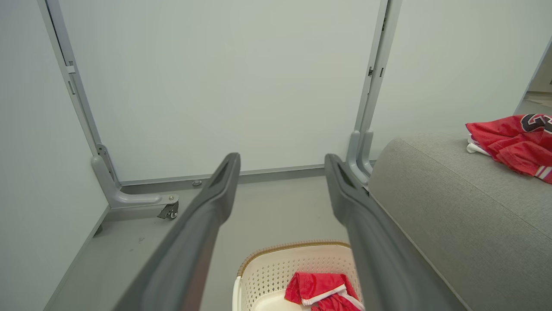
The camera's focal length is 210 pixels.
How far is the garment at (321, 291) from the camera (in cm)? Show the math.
Physical size ≈ 16.3 cm
Edges: (285, 290), (355, 293)
Size in the image = √((355 - 285)² + (293 - 290)²) = 70 px
Depth = focal length × physical size / size in the image = 210 × 16.3 / 70 = 48.9 cm
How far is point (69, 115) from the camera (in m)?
0.492
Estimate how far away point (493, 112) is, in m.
1.018
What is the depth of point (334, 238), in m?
0.668
